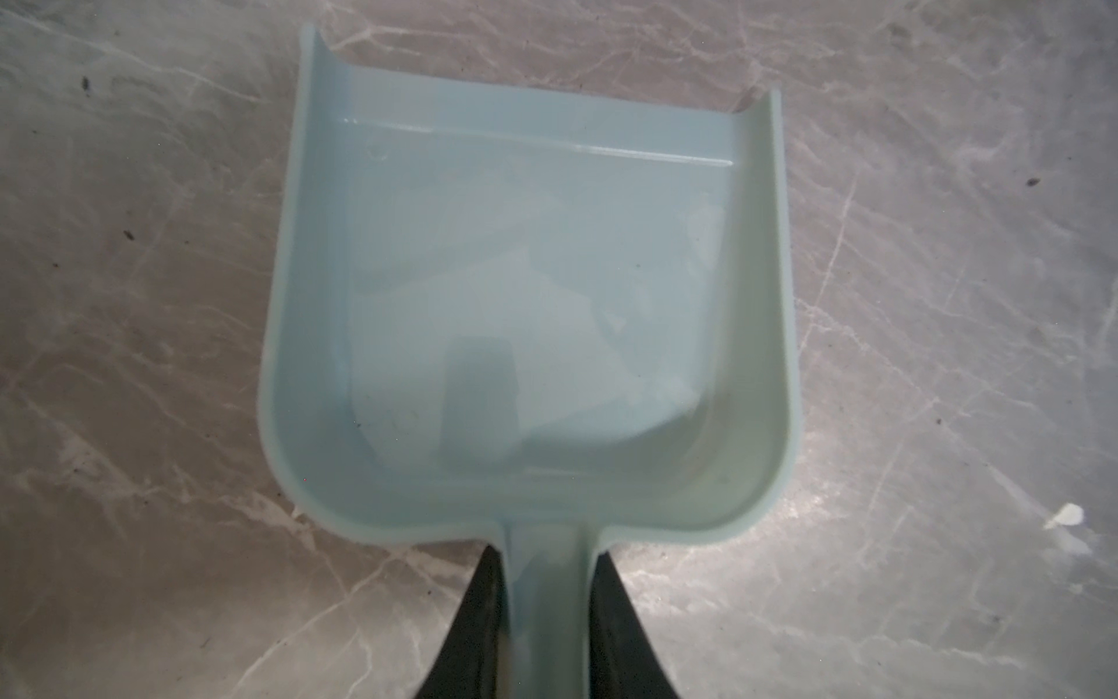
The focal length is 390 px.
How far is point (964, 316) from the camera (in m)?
0.12
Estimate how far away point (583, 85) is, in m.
0.12
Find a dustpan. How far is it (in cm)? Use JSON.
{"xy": [530, 360], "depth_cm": 11.0}
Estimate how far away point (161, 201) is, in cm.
11.9
